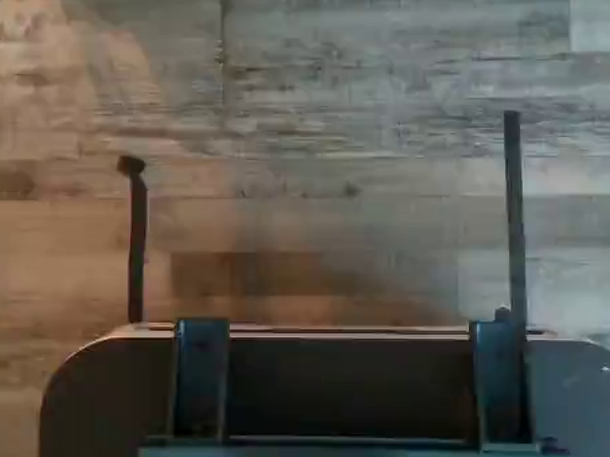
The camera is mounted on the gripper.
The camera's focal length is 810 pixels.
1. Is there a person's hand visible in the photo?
No, there is not.
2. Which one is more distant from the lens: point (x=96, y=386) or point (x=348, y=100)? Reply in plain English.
Between point (x=96, y=386) and point (x=348, y=100), the one lying at greater depth is point (x=348, y=100).
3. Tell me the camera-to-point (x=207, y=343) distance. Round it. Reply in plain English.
Point (x=207, y=343) appears at a camera distance of 61 cm.
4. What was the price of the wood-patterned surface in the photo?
The price cannot be determined from the photo.
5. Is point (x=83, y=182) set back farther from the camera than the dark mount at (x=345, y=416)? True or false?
true
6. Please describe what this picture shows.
The picture shows a wood-plank surface viewed from above, with a dark, round-cornered piece of equipment at the bottom edge and two thin dark rods extending upward from it.
